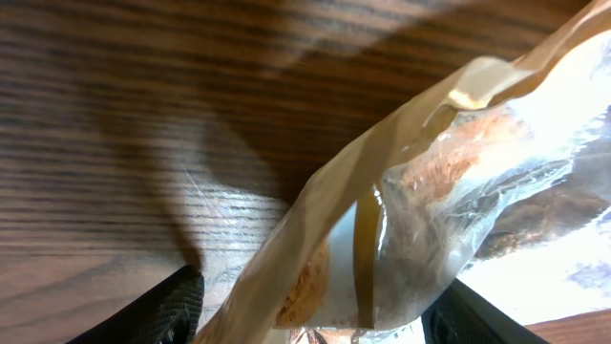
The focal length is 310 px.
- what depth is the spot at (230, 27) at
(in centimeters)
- 6.0 cm.
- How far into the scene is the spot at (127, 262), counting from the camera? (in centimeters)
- 9.1 cm.
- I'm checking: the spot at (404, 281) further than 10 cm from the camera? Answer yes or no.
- No.
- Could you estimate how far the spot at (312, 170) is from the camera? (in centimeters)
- 8.2 cm.
